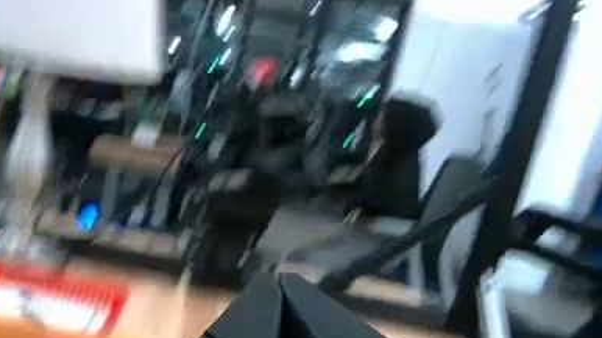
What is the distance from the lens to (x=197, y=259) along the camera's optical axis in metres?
0.715

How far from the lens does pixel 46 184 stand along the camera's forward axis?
586 mm

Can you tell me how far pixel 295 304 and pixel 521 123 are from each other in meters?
0.720

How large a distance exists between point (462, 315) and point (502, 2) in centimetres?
395.5

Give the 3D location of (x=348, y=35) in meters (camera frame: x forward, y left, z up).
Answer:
(4.132, -0.350, 1.043)

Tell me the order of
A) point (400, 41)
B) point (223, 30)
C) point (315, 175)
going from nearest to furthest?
1. point (315, 175)
2. point (223, 30)
3. point (400, 41)

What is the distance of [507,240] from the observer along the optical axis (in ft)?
2.514

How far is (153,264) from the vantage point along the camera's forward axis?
702mm

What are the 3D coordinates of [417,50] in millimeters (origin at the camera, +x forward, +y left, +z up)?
(4251, -898, 932)

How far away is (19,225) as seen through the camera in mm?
573

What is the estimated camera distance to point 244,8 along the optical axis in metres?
3.910

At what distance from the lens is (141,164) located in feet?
7.477

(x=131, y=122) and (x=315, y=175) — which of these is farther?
(x=131, y=122)

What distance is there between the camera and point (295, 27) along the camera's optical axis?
13.428 feet

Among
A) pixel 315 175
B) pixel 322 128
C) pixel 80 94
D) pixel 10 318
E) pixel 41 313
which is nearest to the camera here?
pixel 10 318

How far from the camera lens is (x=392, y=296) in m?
0.843

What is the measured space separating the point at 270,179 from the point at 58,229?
0.398 meters

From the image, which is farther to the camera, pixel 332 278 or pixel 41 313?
pixel 332 278

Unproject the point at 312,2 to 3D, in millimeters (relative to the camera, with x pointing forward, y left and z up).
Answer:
(4089, -70, 1293)

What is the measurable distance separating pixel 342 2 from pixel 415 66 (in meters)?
0.777

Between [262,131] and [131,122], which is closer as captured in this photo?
[262,131]

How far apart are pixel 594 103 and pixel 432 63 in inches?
45.62

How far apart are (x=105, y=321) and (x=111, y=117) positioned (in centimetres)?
241.3
